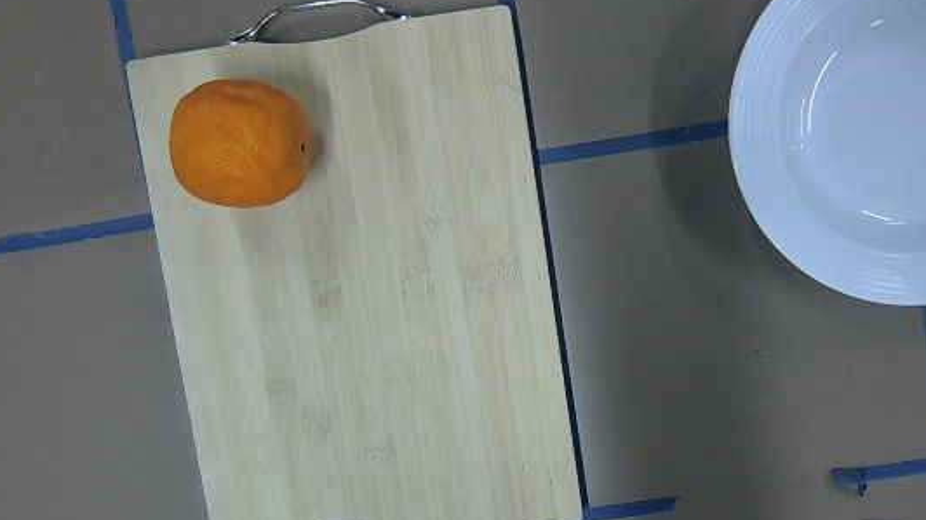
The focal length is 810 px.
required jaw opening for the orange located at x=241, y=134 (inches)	3.0
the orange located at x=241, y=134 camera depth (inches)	17.4
